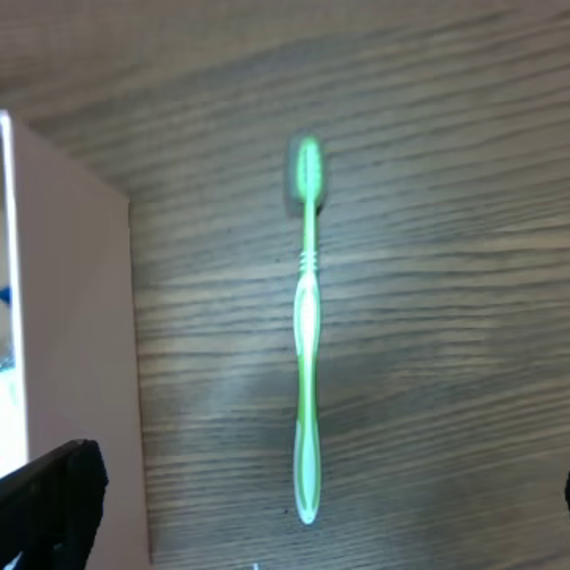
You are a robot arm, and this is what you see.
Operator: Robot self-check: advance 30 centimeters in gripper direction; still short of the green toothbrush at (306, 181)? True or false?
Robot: False.
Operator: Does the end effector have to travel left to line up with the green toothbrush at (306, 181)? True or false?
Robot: True.
